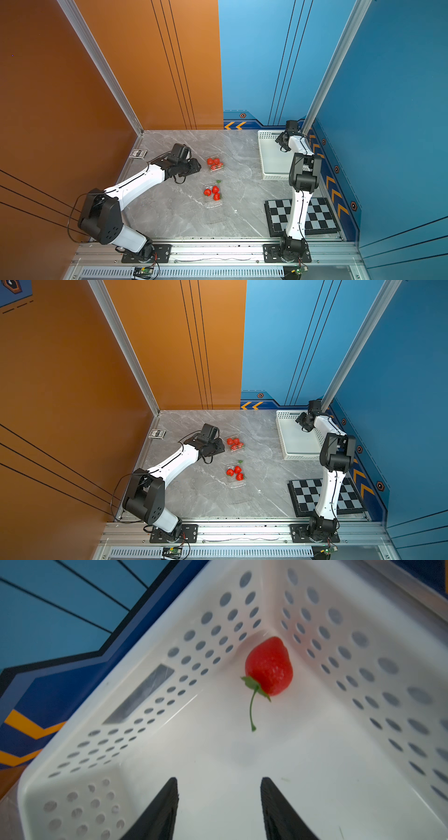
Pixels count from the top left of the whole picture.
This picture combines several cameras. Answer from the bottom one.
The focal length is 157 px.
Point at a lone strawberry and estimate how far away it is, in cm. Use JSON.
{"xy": [269, 666], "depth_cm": 11.9}
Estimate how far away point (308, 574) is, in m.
0.078
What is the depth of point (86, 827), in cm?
14.4
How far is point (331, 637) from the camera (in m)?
0.090
